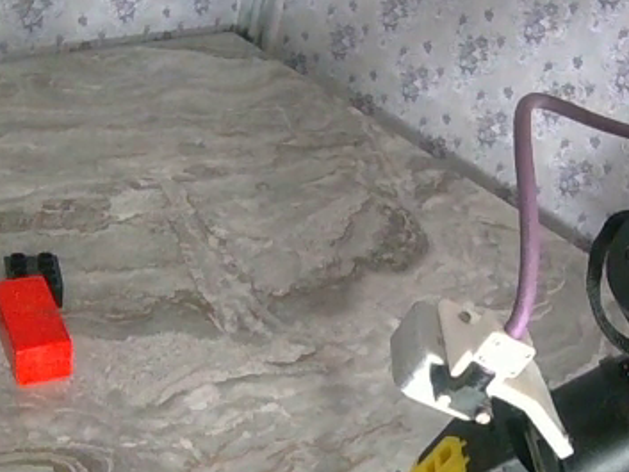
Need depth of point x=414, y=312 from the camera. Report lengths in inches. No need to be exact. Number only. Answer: 12
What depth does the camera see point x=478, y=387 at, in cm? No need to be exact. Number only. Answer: 26
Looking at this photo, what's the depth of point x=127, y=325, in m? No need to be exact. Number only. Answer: 0.47
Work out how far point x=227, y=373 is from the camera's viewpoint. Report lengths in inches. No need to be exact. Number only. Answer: 18
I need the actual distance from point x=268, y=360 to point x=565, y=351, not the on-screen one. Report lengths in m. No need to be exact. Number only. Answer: 0.26
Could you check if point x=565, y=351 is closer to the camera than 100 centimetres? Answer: yes
